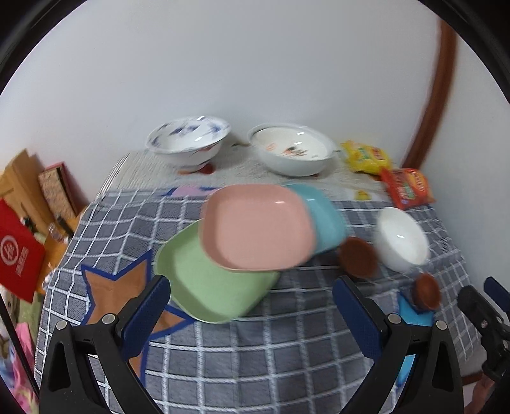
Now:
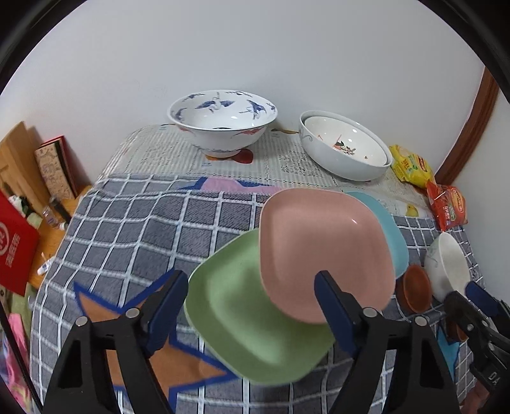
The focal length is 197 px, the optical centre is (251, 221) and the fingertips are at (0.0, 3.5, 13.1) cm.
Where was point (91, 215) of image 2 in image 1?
[93, 221]
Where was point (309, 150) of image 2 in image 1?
[256, 157]
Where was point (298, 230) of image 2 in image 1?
[235, 214]
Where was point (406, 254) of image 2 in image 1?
[346, 230]
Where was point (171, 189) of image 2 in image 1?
[151, 198]
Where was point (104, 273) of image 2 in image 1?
[103, 255]
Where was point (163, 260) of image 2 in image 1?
[144, 244]
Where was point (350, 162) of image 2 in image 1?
[289, 162]
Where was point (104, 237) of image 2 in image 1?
[103, 234]
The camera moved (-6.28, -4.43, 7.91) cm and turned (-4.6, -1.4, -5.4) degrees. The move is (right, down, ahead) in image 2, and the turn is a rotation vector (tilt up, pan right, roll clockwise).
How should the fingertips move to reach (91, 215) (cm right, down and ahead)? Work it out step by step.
In image 1: (93, 221)
Lens distortion: too large to triangulate
Depth ~ 21.8 cm
Right of the camera ~ -23.8 cm
Down from the camera ~ -0.9 cm
From the fingertips = (right, down, depth) - fingertips = (-23.8, -0.9, 21.8) - (0.0, 3.5, 13.1) = (-23.8, -4.4, 8.7) cm
Would the fingertips close on that exact spot? no
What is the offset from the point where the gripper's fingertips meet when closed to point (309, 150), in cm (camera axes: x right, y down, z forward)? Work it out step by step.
In image 1: (256, 157)
Lens distortion: too large to triangulate
Depth ~ 30.8 cm
Right of the camera ~ 9.8 cm
Down from the camera ~ -12.1 cm
From the fingertips = (right, down, depth) - fingertips = (9.8, -12.1, 30.8) - (0.0, 3.5, 13.1) = (9.8, -15.6, 17.7) cm
Would the fingertips close on that exact spot? no
